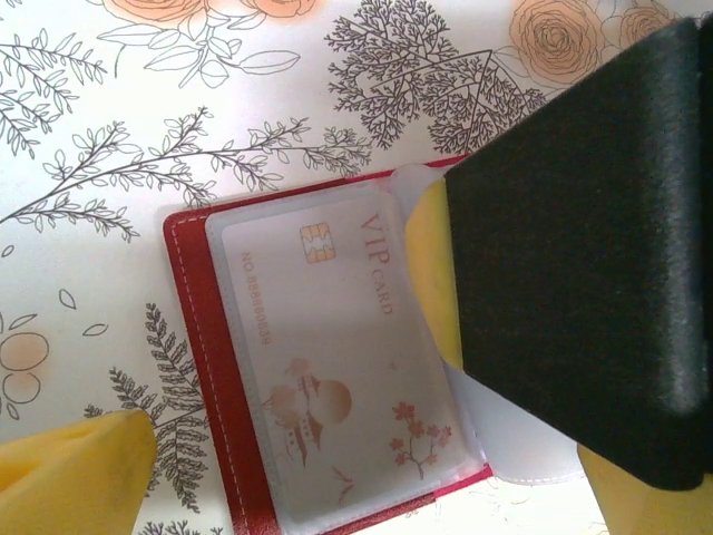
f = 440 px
The card holder at (195,336) lies ahead of the gripper tips, along the gripper axis, by 4 cm.
The left/right gap between the gripper fingers and the card holder at (195,336) measures 5 cm left.
